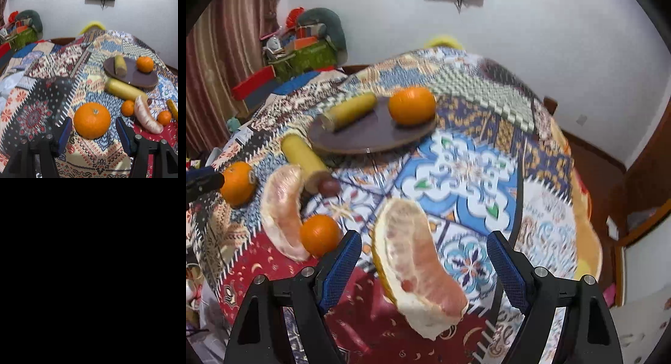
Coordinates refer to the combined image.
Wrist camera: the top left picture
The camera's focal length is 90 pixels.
Before I do anything, I need to know how wide the large orange seen at (x=92, y=120) is.
(A) 3.5 centimetres
(B) 5.9 centimetres
Answer: (B)
